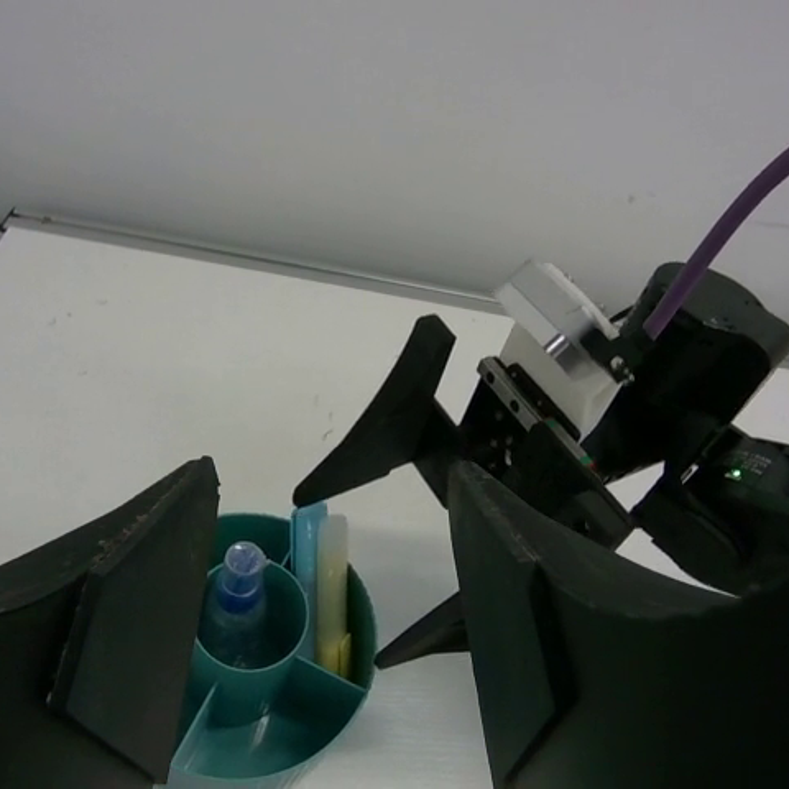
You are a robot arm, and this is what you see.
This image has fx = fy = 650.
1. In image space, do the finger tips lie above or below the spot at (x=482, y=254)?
In the 2D image, the finger tips are below the spot at (x=482, y=254).
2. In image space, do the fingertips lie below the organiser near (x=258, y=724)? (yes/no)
No.
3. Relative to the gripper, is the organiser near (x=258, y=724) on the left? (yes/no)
yes
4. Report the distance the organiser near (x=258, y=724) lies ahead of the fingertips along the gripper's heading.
0.015 metres in the pointing direction.
